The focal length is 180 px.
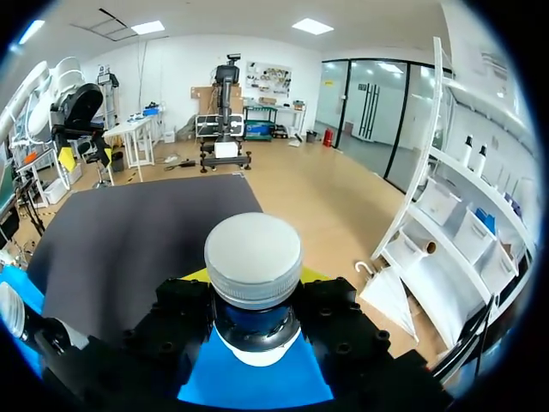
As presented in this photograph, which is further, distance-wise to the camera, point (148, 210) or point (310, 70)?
point (310, 70)

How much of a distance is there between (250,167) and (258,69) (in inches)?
106.03

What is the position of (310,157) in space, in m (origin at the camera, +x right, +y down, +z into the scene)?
(0.841, -0.782, 3.147)

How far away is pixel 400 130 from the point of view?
2.261 meters

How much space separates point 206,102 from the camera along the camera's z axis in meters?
3.217

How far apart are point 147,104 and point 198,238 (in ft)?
13.550

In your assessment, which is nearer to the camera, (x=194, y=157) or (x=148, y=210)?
(x=148, y=210)

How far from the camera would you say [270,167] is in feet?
8.541

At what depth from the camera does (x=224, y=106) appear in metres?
2.027

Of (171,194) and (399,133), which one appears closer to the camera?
(171,194)

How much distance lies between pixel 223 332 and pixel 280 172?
245.2 centimetres

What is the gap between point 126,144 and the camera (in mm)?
2006

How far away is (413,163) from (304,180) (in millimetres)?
1936

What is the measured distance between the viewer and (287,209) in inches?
71.76

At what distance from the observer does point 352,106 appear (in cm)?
318.4

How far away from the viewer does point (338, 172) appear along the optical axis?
8.901 feet

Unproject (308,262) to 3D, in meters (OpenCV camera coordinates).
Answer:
(0.329, 0.460, 1.277)

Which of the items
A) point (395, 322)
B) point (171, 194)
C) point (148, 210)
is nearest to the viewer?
point (148, 210)

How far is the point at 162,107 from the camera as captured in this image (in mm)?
2970

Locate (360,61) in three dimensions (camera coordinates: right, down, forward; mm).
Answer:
(2027, -2936, 2556)

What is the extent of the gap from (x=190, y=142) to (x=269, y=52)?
109.30 inches

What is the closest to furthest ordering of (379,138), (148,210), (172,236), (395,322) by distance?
(172,236) < (148,210) < (395,322) < (379,138)

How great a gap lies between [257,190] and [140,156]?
2.056 m
